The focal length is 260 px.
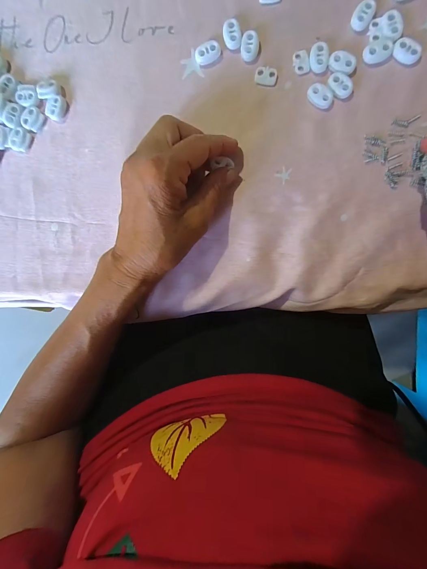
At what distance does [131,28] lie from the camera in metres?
0.24

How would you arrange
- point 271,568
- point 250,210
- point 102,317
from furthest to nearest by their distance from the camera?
point 250,210 > point 102,317 > point 271,568

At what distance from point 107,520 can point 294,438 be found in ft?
0.40

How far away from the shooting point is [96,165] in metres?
0.25

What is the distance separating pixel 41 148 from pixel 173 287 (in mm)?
188

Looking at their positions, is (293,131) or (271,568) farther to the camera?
(293,131)

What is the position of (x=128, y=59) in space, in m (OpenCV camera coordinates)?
(-0.077, -0.204, 0.240)

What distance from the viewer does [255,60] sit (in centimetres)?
22.9

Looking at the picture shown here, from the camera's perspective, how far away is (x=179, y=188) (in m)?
0.19

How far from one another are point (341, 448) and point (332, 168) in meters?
0.22

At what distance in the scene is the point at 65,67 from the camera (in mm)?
248

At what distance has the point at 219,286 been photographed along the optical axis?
0.25m

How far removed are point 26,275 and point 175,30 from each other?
27.1 cm

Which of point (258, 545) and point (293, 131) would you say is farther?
point (293, 131)

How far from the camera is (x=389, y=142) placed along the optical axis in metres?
0.22

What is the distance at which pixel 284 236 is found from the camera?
236mm

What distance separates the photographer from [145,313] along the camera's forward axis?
0.27 m

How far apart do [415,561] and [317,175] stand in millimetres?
253

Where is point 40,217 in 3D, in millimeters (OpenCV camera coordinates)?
(-173, -67, 264)

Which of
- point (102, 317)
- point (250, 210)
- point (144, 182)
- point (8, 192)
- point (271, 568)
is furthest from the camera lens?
point (8, 192)

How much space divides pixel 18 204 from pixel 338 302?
326 millimetres

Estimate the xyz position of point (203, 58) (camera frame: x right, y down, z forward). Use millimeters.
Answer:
(-9, -197, 231)
